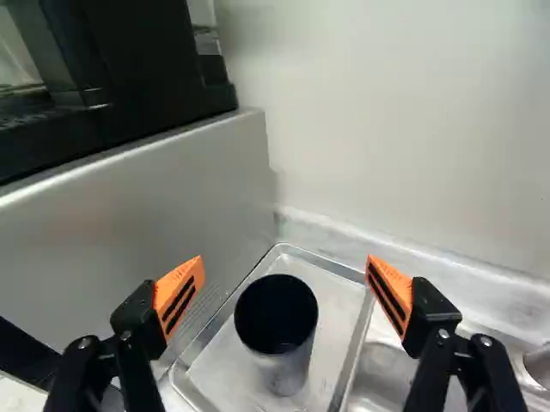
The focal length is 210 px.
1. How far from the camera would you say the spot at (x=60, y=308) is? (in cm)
16.6 cm from the camera.
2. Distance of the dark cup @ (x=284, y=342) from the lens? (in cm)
Roughly 32.1 cm from the viewpoint.
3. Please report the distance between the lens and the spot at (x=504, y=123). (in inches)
Maybe 9.7 in.
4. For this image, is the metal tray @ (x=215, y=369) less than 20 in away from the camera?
yes
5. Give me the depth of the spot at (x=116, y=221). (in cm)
It's 18.8 cm away.
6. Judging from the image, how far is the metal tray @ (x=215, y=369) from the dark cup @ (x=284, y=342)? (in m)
Roughly 0.112 m.
